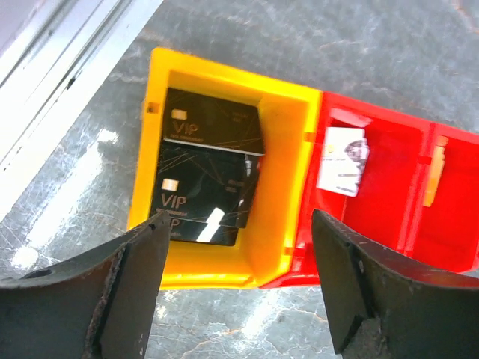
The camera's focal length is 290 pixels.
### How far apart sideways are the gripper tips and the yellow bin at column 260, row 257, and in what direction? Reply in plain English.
The lateral offset of the yellow bin from the gripper fingertips is 1.6 cm right.

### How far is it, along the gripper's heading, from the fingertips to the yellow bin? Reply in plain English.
The forward offset of the yellow bin from the gripper's fingertips along the tool axis is 3.1 cm.

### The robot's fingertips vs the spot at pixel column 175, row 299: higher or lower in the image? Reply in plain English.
The robot's fingertips are higher in the image.

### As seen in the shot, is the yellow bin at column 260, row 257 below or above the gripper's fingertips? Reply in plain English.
The yellow bin at column 260, row 257 appears below the gripper's fingertips in the shot.

